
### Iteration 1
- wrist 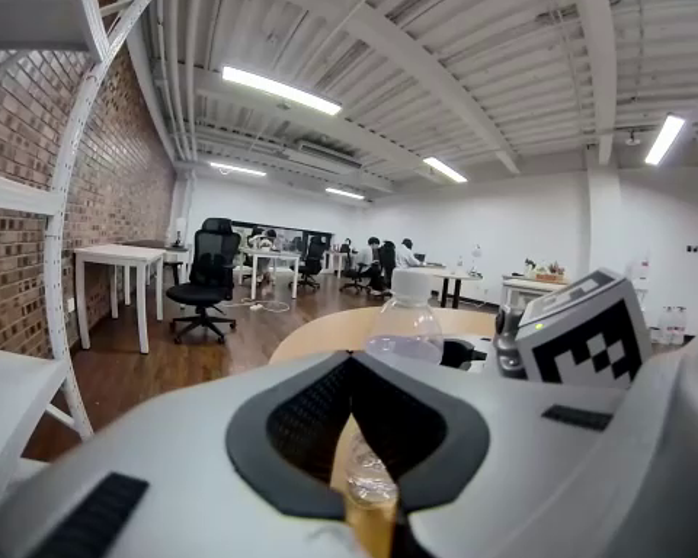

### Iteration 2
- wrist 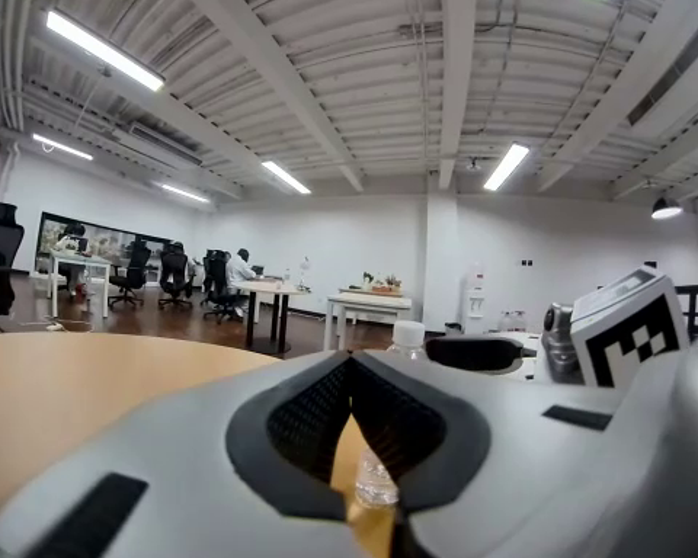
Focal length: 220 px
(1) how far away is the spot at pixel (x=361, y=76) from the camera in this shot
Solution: It's 157 cm away.
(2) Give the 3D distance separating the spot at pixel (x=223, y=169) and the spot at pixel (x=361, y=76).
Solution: Estimated: 327 cm.
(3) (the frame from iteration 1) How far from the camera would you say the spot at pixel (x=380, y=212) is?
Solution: About 508 cm.
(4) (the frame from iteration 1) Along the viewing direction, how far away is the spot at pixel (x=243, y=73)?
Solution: 114 cm from the camera.
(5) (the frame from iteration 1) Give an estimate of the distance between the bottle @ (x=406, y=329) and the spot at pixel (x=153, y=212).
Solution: I get 388 cm.
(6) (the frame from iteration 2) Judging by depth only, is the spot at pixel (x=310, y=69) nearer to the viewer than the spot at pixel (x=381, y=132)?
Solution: yes
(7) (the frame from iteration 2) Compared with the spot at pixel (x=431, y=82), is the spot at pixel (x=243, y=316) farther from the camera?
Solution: yes
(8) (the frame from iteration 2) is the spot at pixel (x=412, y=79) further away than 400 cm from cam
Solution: no
